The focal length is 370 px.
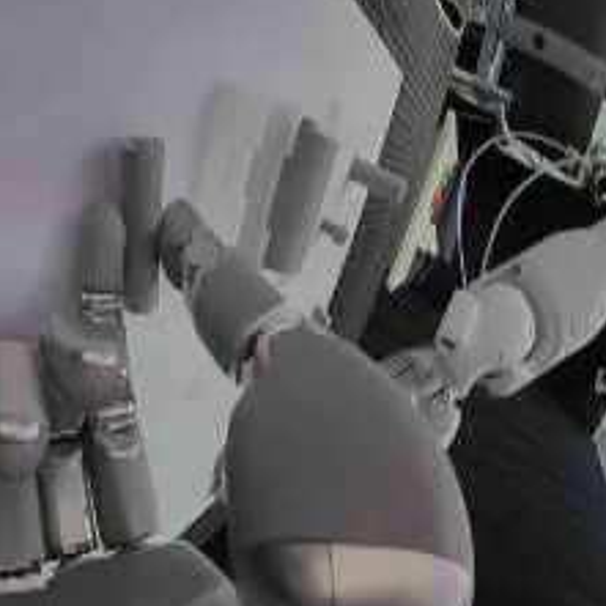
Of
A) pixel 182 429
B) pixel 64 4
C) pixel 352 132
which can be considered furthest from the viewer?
pixel 352 132

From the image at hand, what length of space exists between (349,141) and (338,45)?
0.07m

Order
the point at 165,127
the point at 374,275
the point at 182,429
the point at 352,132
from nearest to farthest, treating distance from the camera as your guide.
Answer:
the point at 165,127, the point at 182,429, the point at 352,132, the point at 374,275

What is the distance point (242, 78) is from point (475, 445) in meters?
1.62

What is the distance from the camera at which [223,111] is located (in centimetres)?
13.7

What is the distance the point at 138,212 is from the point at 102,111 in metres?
0.03

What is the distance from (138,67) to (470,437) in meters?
1.67

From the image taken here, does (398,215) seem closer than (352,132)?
No

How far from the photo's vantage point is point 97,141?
0.311ft

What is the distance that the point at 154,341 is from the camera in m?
0.16

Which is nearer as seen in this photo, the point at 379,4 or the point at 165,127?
the point at 165,127

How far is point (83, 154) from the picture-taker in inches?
3.62

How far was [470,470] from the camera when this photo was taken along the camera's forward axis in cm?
141.3

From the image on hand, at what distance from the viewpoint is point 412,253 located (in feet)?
4.99

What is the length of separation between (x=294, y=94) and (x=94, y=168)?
4.63 inches

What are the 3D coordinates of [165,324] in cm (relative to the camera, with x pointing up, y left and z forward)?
(-0.8, 6.2, 16.2)

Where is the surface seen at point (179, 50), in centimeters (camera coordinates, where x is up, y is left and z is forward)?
(6.9, 3.6, 11.0)

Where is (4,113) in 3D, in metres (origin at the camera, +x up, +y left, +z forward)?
(0.040, 0.069, 0.065)

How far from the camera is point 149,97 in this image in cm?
10.6

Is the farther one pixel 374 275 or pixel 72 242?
pixel 374 275

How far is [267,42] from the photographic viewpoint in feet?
0.49

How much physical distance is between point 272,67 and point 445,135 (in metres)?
1.35

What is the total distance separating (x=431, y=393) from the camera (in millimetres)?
434
